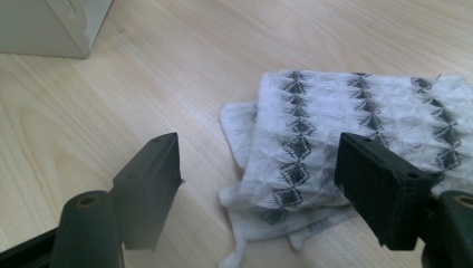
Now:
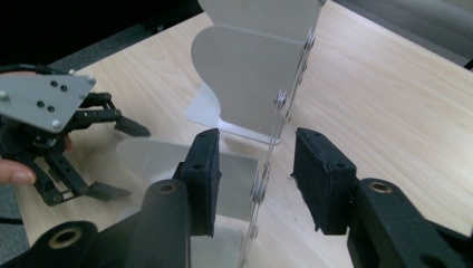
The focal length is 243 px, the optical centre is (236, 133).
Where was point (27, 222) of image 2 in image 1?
out of view
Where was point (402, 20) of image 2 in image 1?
out of view
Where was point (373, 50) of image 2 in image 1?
out of view
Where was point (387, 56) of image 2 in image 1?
out of view
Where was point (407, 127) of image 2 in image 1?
out of view
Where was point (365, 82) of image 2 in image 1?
out of view
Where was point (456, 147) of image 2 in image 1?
out of view
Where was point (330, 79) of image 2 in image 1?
out of view
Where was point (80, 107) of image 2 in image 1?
out of view
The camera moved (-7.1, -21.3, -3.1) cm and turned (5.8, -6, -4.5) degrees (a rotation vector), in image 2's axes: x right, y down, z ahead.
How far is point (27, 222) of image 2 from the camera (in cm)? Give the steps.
Same point in image 1: out of view, so can't triangulate
Estimated depth ≈ 26.7 cm
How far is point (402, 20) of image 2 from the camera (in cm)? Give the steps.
Same point in image 1: out of view, so can't triangulate
Estimated depth ≈ 149.4 cm
